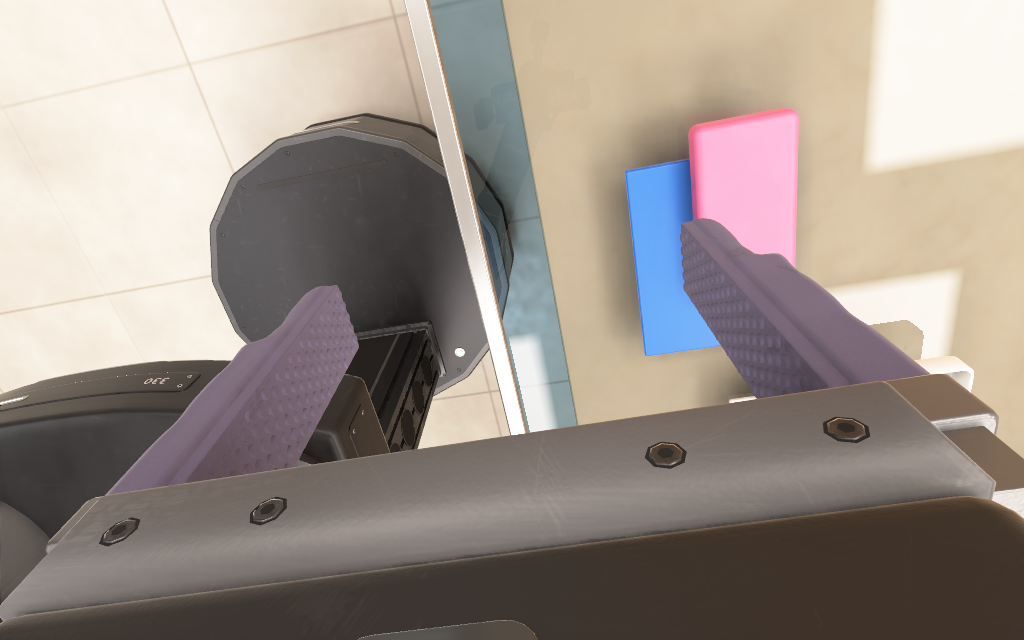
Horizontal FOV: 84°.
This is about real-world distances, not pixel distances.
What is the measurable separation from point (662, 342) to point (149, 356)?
150.3cm

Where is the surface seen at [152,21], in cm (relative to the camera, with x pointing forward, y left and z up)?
(114.4, 72.8, 60.5)

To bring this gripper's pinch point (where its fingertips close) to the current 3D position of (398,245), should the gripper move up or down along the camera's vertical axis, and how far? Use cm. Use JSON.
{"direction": "up", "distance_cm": 13.1}

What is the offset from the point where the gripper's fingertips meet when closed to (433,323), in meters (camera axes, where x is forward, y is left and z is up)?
(0.957, 0.158, -0.018)

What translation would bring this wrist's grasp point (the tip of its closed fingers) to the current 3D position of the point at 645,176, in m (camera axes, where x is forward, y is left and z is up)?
(0.231, -0.099, 0.095)

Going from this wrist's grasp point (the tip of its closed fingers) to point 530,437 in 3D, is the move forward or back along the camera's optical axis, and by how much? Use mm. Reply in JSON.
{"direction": "back", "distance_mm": 110}

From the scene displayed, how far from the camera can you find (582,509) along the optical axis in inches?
2.45

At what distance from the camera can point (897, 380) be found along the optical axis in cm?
8.6

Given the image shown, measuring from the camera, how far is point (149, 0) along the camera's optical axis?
1.127 meters

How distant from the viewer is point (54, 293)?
1.433 m

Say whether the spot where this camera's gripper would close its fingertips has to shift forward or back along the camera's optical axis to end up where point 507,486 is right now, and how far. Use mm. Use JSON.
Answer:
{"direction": "back", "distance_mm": 118}

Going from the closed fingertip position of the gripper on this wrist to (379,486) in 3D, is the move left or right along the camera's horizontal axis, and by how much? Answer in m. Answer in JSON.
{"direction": "left", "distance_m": 0.017}

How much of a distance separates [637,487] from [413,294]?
1074 millimetres

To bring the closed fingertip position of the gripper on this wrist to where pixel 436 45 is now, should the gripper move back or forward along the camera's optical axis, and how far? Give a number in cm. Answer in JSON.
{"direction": "forward", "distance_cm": 19.3}

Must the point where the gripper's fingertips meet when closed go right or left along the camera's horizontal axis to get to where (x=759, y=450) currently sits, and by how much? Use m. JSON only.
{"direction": "right", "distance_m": 0.029}

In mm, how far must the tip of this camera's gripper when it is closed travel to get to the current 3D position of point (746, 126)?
275

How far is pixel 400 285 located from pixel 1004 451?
1.076 metres

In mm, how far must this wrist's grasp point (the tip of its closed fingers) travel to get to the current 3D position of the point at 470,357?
996

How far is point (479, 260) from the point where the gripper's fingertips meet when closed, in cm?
26.3

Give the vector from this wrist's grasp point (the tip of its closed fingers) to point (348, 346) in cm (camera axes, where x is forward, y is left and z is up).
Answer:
(0.0, 5.3, -1.9)
